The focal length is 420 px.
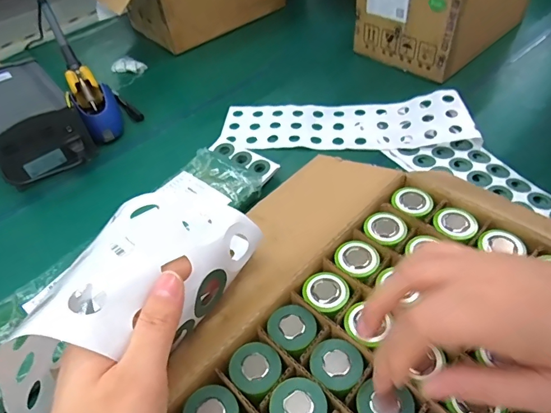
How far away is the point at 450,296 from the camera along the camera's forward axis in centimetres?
19.3

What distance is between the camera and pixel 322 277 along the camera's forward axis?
0.988ft

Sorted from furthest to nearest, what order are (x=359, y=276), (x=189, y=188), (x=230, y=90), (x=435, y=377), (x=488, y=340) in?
1. (x=230, y=90)
2. (x=189, y=188)
3. (x=359, y=276)
4. (x=435, y=377)
5. (x=488, y=340)

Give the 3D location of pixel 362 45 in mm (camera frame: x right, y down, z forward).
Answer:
(163, -297, 792)

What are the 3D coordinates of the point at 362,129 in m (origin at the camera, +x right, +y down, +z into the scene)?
(0.136, -0.118, 0.656)

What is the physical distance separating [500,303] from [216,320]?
0.557ft

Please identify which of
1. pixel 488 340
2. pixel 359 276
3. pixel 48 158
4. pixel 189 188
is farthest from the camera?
pixel 48 158

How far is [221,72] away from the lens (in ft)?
2.679

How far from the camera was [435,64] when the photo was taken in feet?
2.314

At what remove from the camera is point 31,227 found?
59.0 cm

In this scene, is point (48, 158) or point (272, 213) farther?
point (48, 158)

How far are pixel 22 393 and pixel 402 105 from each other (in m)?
0.619

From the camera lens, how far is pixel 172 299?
8.44 inches

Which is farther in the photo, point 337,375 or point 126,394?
point 337,375

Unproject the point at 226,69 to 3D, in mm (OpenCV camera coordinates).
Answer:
(-94, -263, 823)

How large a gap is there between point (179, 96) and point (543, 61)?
68.9 centimetres

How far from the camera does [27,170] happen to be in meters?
0.607

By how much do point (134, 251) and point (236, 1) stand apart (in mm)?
768

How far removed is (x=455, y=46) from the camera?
0.678 meters

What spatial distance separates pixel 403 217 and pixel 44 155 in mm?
530

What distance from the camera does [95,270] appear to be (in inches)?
8.50

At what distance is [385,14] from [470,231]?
1.728 feet

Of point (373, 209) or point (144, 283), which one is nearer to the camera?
point (144, 283)
